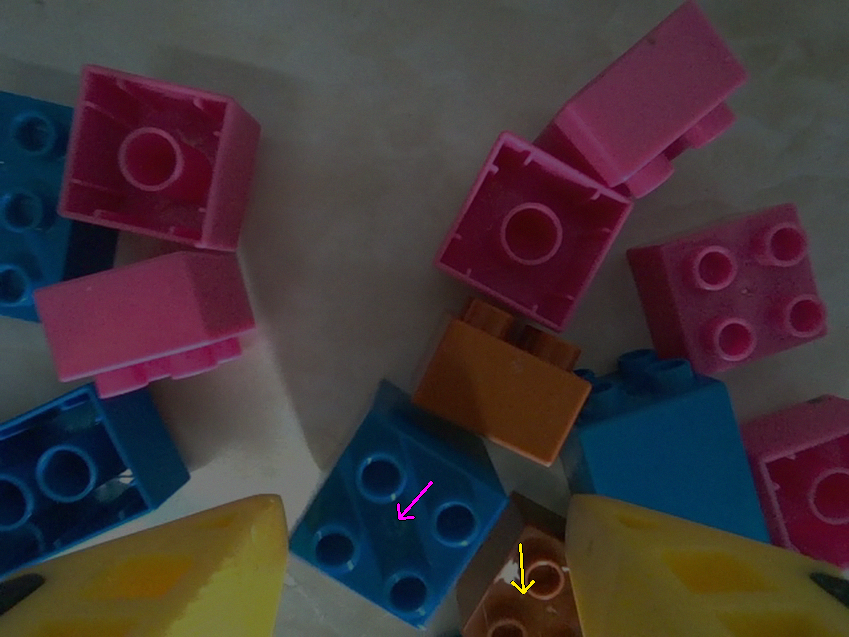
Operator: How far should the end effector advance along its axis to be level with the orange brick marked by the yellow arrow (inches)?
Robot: about 0.5in
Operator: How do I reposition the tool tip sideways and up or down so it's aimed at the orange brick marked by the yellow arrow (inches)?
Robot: right: 0.9in and down: 1.5in
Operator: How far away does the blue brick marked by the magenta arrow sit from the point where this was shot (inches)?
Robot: about 3.8in
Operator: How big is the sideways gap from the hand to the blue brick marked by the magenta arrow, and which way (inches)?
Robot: left: 0.2in
